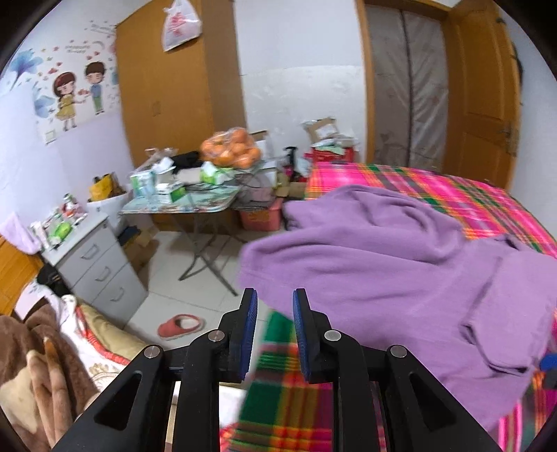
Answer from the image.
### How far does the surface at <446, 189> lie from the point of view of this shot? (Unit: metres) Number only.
0.410

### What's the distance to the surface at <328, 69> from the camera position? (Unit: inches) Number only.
46.3

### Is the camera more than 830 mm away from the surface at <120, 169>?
Yes

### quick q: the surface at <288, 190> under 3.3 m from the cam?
Yes

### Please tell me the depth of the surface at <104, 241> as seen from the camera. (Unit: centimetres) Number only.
82.5

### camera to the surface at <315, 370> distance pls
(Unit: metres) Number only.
0.065

